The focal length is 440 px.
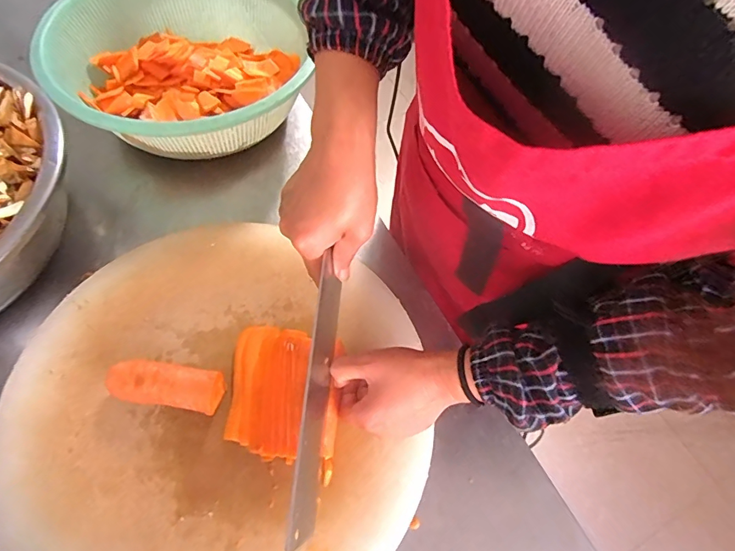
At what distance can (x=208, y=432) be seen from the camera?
0.423 meters

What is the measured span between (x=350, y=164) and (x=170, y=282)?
28.1 centimetres

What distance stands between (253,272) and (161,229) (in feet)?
0.528

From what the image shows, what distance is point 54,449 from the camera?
403mm

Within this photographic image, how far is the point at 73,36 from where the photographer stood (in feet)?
1.908

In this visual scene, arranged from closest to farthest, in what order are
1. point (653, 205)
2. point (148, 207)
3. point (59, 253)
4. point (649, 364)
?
1. point (653, 205)
2. point (649, 364)
3. point (59, 253)
4. point (148, 207)

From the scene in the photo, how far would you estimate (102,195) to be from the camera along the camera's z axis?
58.5cm

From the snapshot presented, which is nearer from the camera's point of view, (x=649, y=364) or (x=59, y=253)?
(x=649, y=364)

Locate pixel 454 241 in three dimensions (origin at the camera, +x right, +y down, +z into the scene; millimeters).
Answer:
(77, -30, 391)

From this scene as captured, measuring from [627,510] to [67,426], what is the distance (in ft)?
4.339

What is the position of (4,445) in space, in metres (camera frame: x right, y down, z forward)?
(-0.333, 0.156, 0.403)

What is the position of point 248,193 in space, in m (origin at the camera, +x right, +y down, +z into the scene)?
(-0.162, -0.112, 0.601)

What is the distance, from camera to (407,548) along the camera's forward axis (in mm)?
410

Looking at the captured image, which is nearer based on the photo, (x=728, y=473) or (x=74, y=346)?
(x=74, y=346)

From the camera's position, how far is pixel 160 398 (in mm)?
400

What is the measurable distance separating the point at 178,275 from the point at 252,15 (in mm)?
461

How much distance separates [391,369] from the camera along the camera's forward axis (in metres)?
0.380

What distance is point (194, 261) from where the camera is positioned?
0.506m

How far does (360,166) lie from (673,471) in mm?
1361

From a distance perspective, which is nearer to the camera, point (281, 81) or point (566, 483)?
point (281, 81)

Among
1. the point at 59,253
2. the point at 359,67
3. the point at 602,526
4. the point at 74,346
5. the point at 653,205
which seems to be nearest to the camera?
the point at 653,205

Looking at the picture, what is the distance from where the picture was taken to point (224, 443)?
16.48 inches

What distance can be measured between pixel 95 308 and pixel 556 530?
1.710 feet
